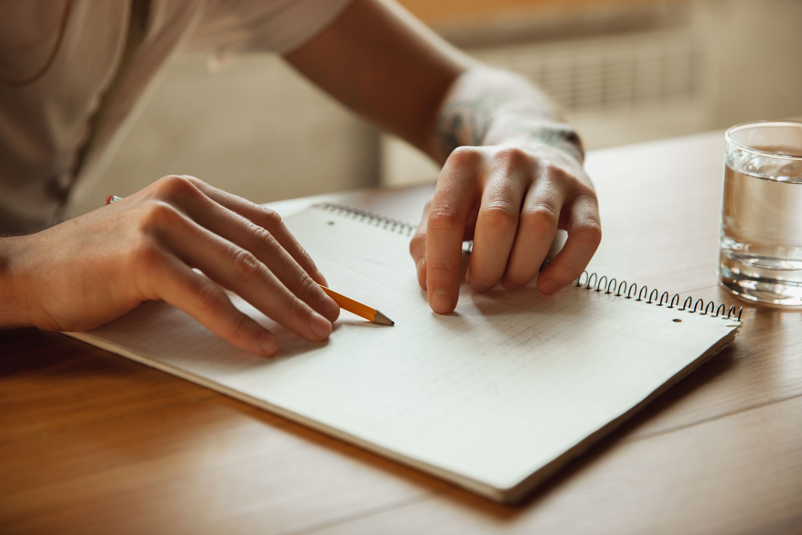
1. Camera distance of the spot at x=307, y=378, in inches? Answer in JSON.
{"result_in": 16.9}
2. Looking at this photo, what's the depth of the yellow pencil, in inches? Answer in JSON.
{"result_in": 18.8}
3. Assess if the spot at x=230, y=224 is at a larger distance from the camera than the spot at x=226, y=453. Answer in JSON.
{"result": true}
4. How far is the yellow pencil seen at x=358, y=308 away from the spiral notebook seen at x=445, y=368, in inches? Answer in JSON.
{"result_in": 2.4}
5. Need depth of the spot at x=385, y=271 from the camera. Measure in inches. Answer in JSON.
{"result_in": 20.7}
6. What depth would a depth sensor at the camera report for the spiral notebook, in inches? Answer in JSON.
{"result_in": 17.1}
7. Please compute the straight-line distance between the spot at x=226, y=453 and the spot at x=385, y=271. Measure in inches. Answer in JSON.
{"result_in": 6.1}
